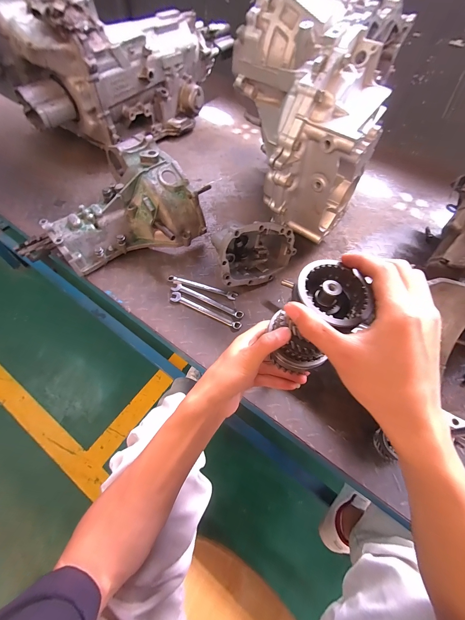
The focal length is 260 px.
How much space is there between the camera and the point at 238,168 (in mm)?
808

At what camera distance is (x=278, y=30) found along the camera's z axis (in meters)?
0.426

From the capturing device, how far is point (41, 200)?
2.171ft

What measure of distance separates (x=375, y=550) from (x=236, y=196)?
789 millimetres

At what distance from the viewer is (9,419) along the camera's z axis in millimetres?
1058

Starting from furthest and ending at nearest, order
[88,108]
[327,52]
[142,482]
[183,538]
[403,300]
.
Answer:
[88,108] → [327,52] → [183,538] → [142,482] → [403,300]

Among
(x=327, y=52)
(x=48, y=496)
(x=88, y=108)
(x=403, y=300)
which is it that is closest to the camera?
(x=403, y=300)

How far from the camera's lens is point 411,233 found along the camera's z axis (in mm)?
714

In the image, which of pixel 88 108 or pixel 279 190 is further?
pixel 88 108

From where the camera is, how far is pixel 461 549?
0.210 m

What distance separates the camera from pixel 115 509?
0.943 feet

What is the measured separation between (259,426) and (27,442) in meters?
0.943

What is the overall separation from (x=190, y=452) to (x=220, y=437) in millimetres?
684

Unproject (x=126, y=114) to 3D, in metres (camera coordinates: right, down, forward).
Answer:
(-0.298, -0.552, 0.727)

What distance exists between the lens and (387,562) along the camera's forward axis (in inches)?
13.52

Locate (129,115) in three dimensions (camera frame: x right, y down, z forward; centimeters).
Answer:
(-29.0, -54.8, 72.4)

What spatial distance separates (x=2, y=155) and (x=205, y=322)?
0.720 meters

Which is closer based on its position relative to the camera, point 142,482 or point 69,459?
point 142,482

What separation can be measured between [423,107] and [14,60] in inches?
80.15

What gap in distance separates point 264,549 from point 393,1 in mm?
1383

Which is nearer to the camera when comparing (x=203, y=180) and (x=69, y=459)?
(x=203, y=180)

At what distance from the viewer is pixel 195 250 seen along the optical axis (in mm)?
628

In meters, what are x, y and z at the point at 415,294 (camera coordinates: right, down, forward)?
(0.145, -0.012, 0.204)
